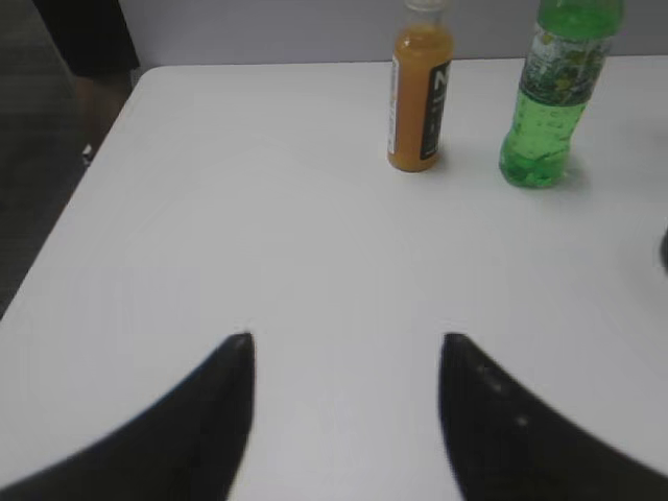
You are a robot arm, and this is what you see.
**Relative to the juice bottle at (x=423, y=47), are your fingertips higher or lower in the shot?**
lower

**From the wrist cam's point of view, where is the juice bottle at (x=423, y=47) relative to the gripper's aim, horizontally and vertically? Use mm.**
right 66 mm, up 70 mm

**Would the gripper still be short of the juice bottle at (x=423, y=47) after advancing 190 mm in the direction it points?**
yes

